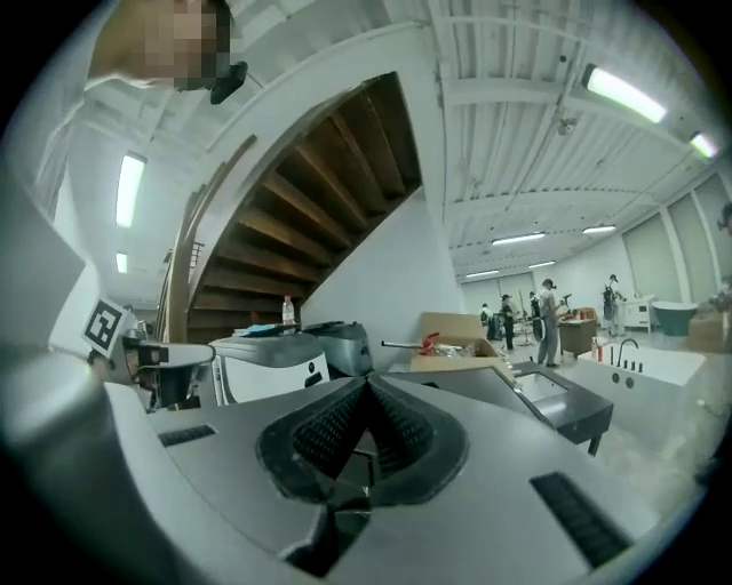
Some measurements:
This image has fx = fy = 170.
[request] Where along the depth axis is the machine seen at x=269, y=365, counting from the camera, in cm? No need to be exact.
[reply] 59 cm
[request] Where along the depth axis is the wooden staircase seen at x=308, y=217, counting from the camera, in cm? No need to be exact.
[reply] 123 cm
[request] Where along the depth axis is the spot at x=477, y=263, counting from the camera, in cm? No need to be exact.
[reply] 380 cm
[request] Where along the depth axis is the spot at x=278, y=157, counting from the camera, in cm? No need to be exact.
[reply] 73 cm
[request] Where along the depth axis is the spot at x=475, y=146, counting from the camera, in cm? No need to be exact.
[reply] 123 cm
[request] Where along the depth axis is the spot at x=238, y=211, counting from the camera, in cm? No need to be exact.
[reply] 81 cm
